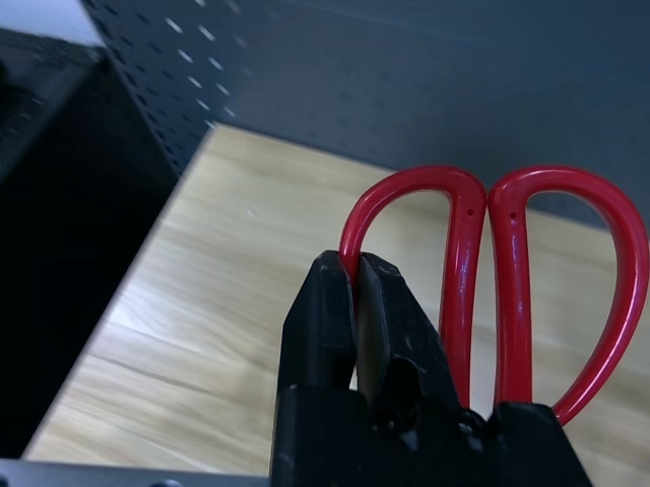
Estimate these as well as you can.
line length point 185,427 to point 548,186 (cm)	23.7
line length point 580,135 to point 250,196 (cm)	22.6
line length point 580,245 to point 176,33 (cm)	30.3
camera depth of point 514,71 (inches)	8.1
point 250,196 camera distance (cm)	31.2
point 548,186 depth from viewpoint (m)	0.105
